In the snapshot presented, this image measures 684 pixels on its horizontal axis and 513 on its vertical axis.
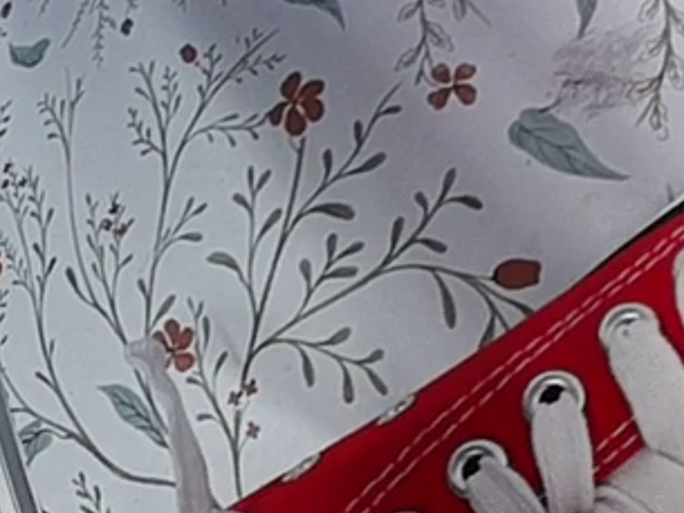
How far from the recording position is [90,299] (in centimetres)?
22.7

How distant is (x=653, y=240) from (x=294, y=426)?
0.100 meters

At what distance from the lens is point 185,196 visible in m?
0.223

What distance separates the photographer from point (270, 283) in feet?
0.661

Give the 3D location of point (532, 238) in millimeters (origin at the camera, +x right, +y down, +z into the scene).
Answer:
(44, -4, 174)

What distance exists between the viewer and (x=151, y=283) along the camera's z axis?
219 mm

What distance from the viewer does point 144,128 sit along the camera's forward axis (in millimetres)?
239

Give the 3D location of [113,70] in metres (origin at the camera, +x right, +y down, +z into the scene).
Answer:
(-0.080, -0.065, 0.255)

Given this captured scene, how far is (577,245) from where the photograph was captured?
6.66 inches

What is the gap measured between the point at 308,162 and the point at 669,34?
101mm

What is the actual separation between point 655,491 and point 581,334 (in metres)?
0.028

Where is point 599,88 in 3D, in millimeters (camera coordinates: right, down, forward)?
(63, -40, 177)

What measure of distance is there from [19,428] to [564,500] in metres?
0.179

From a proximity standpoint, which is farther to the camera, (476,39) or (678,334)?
(476,39)

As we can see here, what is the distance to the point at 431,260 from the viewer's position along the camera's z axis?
183 millimetres

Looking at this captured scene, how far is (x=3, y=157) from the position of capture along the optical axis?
268mm

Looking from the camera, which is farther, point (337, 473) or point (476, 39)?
point (476, 39)

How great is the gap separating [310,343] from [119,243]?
2.96 inches

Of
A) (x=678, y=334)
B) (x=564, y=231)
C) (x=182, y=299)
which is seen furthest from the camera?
(x=182, y=299)

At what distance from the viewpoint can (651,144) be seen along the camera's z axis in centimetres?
16.8

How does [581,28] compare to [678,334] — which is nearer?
[678,334]

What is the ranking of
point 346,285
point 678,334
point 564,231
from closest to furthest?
point 678,334 < point 564,231 < point 346,285

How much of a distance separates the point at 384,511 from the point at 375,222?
0.091 m
